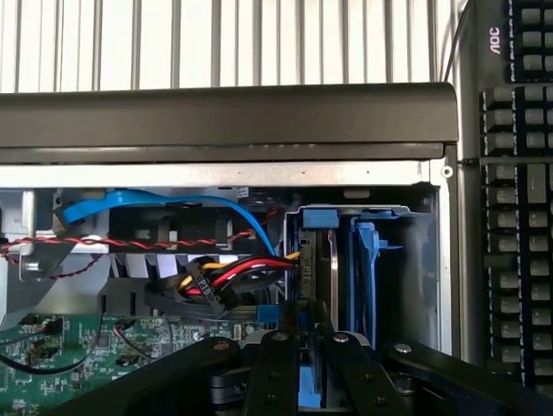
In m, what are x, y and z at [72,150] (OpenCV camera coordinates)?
(-0.095, -0.027, 0.166)

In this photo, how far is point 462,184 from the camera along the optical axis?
32.2cm

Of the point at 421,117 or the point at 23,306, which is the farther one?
the point at 23,306

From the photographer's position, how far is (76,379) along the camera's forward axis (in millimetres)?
313

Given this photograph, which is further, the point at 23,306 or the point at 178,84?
the point at 178,84

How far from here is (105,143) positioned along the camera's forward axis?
0.538ft

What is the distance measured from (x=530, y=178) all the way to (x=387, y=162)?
202 millimetres

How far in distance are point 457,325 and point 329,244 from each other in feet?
0.216

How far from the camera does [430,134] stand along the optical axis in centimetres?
15.4

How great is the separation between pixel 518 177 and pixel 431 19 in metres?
0.169

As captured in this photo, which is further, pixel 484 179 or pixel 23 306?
pixel 484 179

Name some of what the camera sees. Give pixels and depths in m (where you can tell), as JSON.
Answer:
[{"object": "blue flat data cable", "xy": [124, 199]}, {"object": "disk", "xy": [308, 266], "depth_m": 0.162}]

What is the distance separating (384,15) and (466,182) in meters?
0.175

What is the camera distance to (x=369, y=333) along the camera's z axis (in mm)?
195

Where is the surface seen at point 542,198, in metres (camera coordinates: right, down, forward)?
(0.212, -0.008, 0.283)

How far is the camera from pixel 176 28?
0.352m

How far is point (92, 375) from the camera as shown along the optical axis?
31.3cm

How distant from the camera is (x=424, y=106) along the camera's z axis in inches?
6.13
